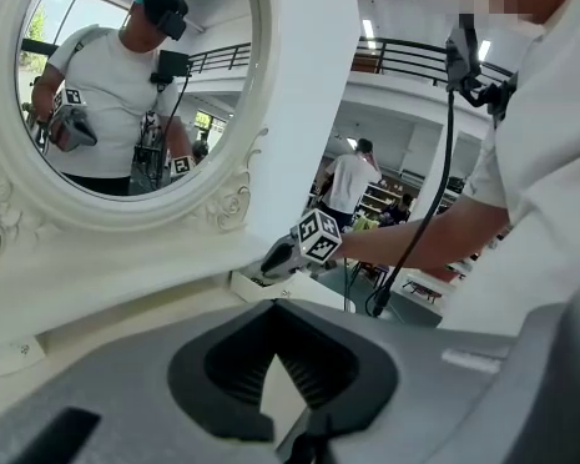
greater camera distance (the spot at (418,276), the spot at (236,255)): The spot at (418,276)
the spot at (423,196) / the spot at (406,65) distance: 7.2 ft
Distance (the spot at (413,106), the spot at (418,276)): 9.1 ft
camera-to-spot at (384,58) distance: 7.4 ft
